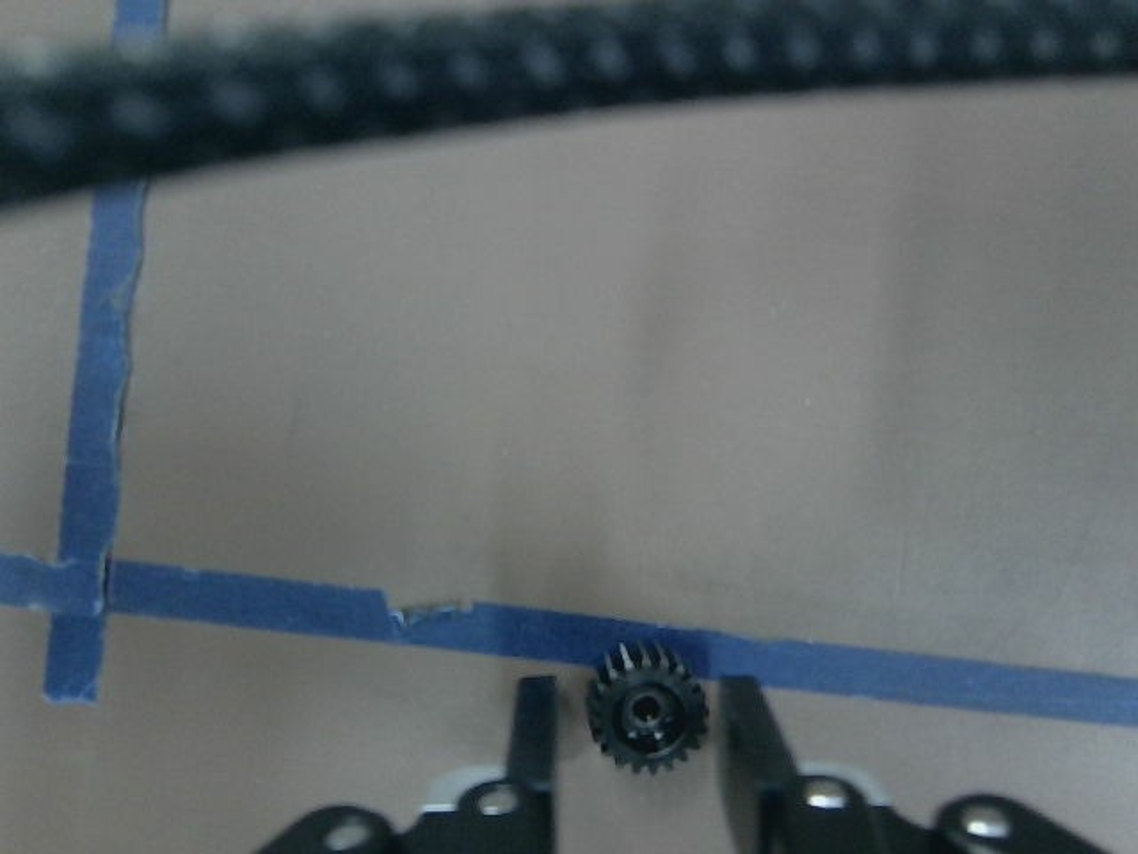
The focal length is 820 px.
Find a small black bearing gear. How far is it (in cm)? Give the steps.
Location: (646, 701)
Opposite edges: (602, 665), (687, 751)
Size in pixels = sqrt((687 - 602)^2 + (751 - 665)^2) = 121 px
Real size: about 2.2 cm
Distance from the camera = focal length * real size / size in pixels = 820 * 2.2 / 121 = 14.9 cm
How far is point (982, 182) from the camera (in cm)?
15.5
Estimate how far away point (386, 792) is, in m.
0.16
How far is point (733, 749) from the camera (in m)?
0.14
